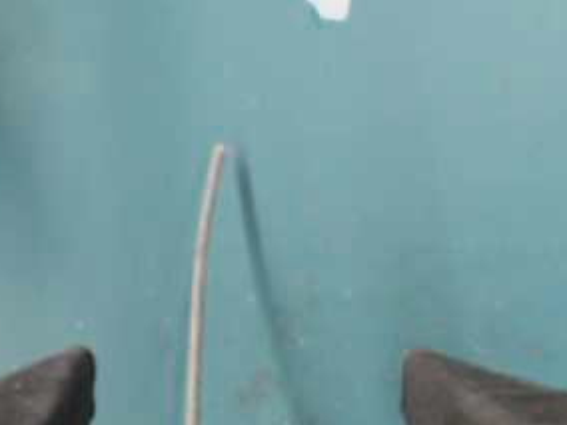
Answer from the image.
Question: How much distance separates the camera from point (228, 358)? [cm]
Answer: 23.6 cm

Question: How far back from the lens is point (472, 346)? [cm]
Answer: 23.6 cm

Question: How far back from the lens is point (8, 284)? [cm]
Answer: 24.3 cm

Question: How far is point (266, 0) from where the picture was taken? [cm]
Answer: 26.8 cm

Question: Quick one: depth of point (272, 162)? [cm]
Answer: 25.3 cm

Question: Give me the depth of point (324, 212). [cm]
Answer: 24.8 cm

Question: How far does the camera sit from point (146, 276)? [cm]
Answer: 24.3 cm

